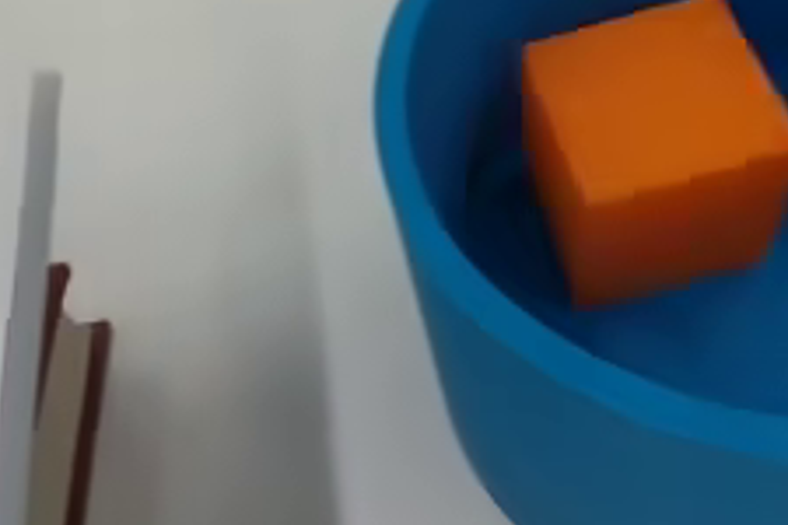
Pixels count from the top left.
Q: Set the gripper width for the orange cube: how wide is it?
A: 2.6in
